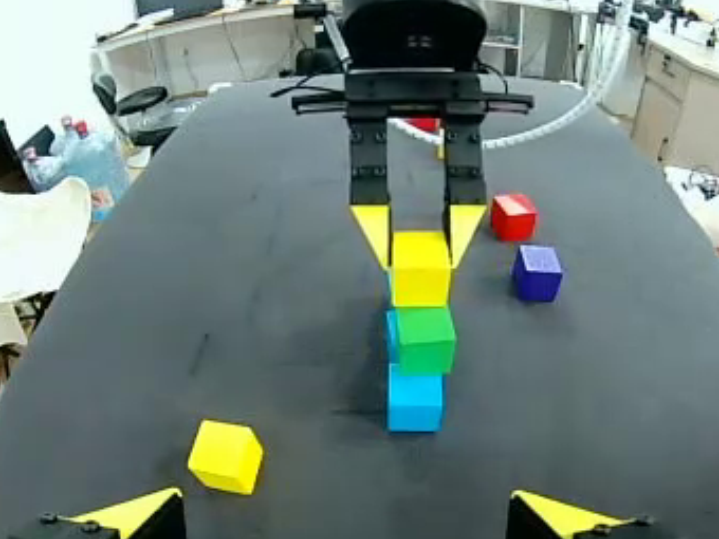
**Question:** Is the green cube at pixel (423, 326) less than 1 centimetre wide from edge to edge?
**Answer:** nope

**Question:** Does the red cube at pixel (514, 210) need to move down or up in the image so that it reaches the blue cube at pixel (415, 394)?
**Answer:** down

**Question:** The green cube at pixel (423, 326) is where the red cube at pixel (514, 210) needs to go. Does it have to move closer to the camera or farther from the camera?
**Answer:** closer

